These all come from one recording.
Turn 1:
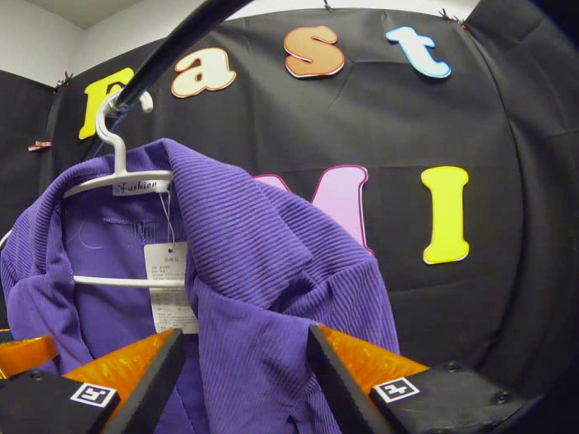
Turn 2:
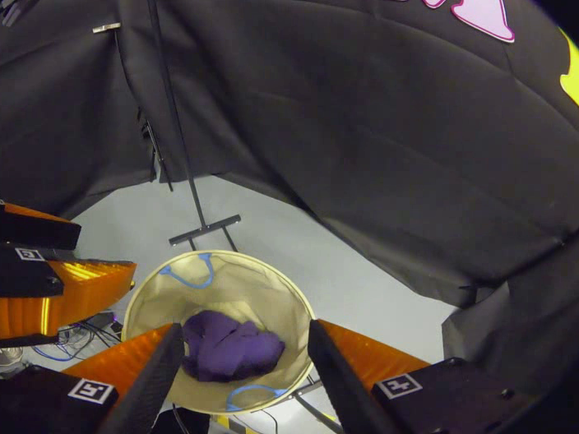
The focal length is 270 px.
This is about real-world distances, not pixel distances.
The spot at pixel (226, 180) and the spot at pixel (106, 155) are 56.9 cm apart.
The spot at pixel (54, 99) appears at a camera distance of 58.8 cm.
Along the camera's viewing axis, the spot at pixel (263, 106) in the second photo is 69.5 cm out.
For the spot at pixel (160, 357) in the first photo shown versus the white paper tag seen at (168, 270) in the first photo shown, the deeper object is the white paper tag seen at (168, 270) in the first photo shown.
